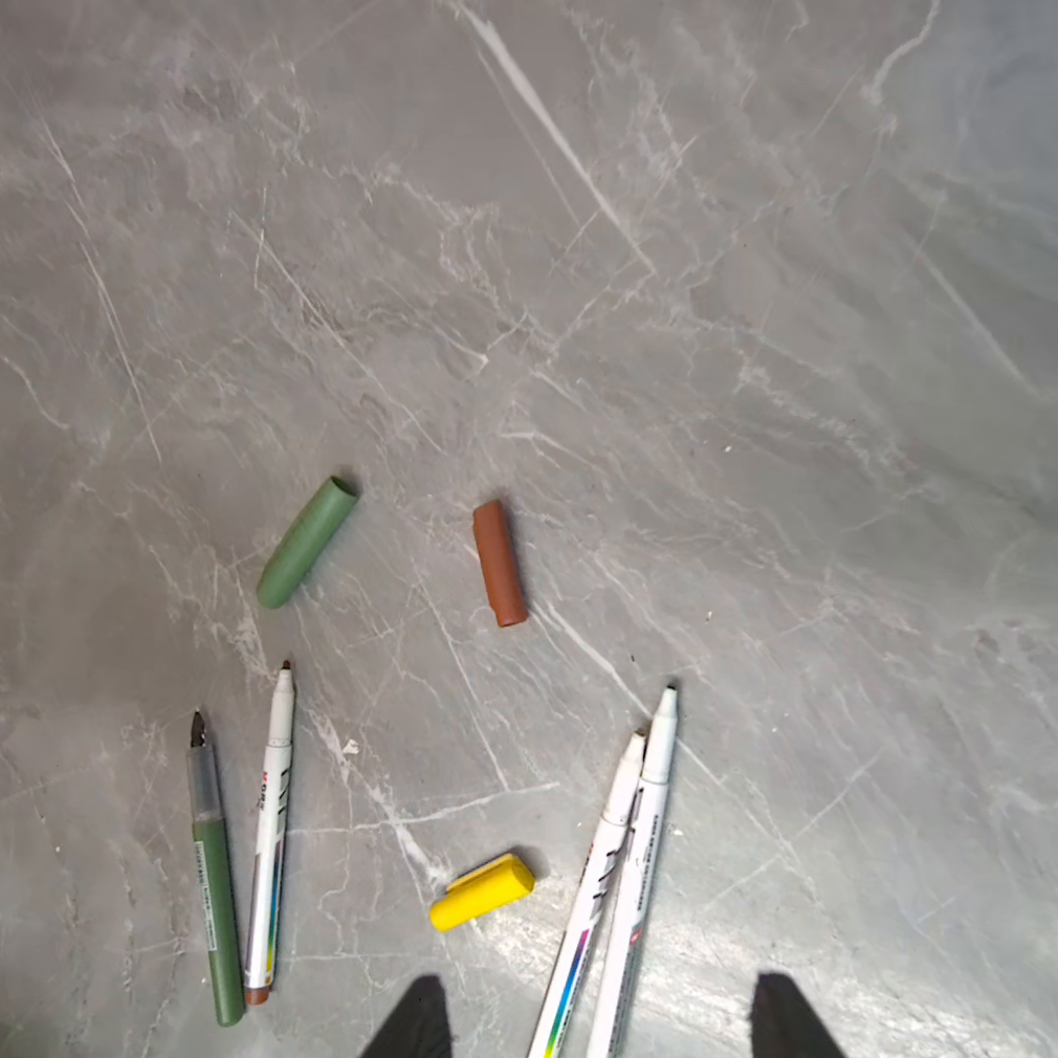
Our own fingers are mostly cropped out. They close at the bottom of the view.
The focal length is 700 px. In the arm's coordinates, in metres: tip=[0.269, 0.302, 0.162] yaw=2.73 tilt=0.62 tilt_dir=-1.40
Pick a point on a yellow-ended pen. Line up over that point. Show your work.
Yellow-ended pen: at (588, 915)
Where the gripper would land: (756, 789)
Error right in the image ≈ -0.056 m
Error up in the image ≈ -0.042 m
Image right, in the arm's axes = (cos(yaw), sin(yaw)) = (cos(2.73), sin(2.73)) = (-0.916, 0.400)
Image up, in the arm's axes = (-sin(yaw), cos(yaw)) = (-0.400, -0.916)
Move = error right × image right + error up × image up = -0.056 × (-0.916, 0.400) + (-0.042) × (-0.400, -0.916) = (0.068, 0.016) m
Target = tip + move = (0.269, 0.302) + (0.068, 0.016) = (0.337, 0.318) m
Length of the move = √(0.068² + 0.016²) = 0.070 m
Lined up before the move (within 0.02 m)? 0.070 ≥ 0.02, so no
